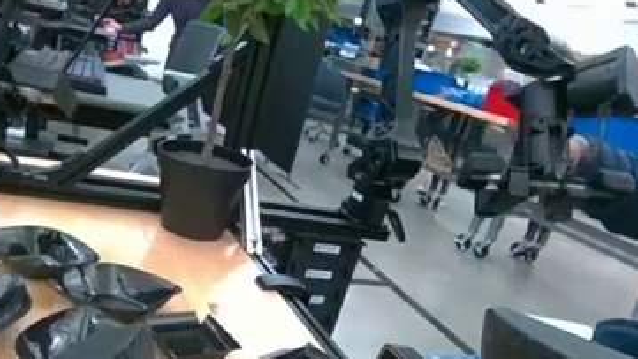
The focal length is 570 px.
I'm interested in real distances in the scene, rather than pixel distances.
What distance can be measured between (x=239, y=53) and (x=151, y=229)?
0.770 ft

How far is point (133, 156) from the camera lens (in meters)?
0.772

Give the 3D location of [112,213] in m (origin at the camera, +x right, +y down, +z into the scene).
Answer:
(-0.259, 0.042, 0.692)

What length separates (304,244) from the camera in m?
0.865

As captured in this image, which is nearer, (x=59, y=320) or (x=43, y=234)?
(x=59, y=320)

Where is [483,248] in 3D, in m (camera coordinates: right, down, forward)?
(0.956, 0.413, 3.455)

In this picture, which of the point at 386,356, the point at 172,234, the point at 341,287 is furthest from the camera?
the point at 341,287

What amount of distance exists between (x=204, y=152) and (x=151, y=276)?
0.800 feet

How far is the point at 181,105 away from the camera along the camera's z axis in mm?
715

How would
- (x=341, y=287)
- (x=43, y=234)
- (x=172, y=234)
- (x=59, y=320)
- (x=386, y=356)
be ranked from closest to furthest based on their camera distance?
1. (x=59, y=320)
2. (x=386, y=356)
3. (x=43, y=234)
4. (x=172, y=234)
5. (x=341, y=287)

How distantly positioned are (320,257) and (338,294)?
3.12 inches

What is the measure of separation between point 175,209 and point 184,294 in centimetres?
16.9

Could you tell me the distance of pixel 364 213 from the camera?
92.0 centimetres

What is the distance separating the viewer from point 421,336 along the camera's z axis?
2.217m

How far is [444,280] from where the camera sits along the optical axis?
284.9cm

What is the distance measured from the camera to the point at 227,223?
72.8 cm

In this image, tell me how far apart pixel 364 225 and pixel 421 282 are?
1928 mm

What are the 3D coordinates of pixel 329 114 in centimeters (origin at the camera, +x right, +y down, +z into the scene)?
(5.8, -43.3, 394.7)

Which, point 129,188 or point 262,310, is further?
point 129,188

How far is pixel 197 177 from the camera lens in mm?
668

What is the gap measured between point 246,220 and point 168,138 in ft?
0.465

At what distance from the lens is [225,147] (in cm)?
72.8
